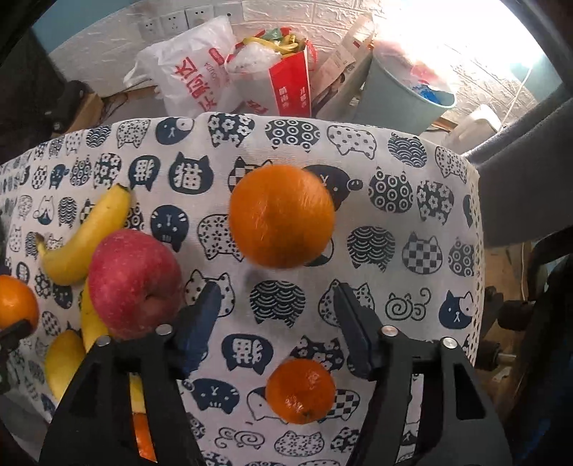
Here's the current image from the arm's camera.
Point x=407, y=79 to point x=143, y=313, how far, in cm?
~55.8 centimetres.

depth from camera for point x=401, y=94
Answer in cm.
~35.3 centimetres.

Could you estimate how far point x=143, y=313 is from the camera, in cm?
~10.7 centimetres.

Quick check: how far is point x=283, y=118 from point x=409, y=93, in cm?
~38.0 centimetres.

How far away from the viewer does point x=409, y=93 sit, in cm?
~33.4 centimetres.

What is the depth value of point x=230, y=89, in cm?
~53.2 centimetres.

What's the distance from my viewpoint to point x=283, y=118, in cm?
~16.2 centimetres.

